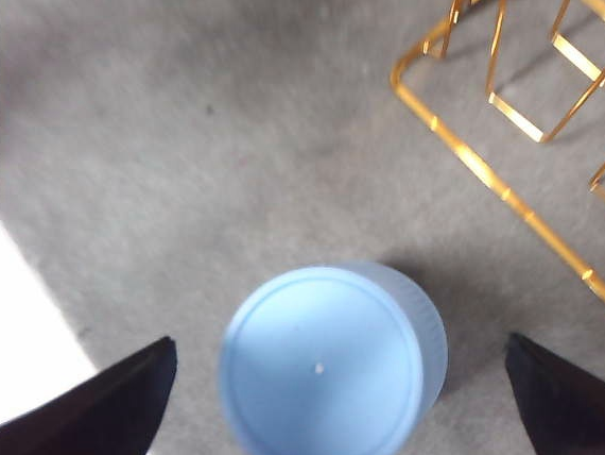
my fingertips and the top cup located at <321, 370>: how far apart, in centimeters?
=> 1.8 cm.
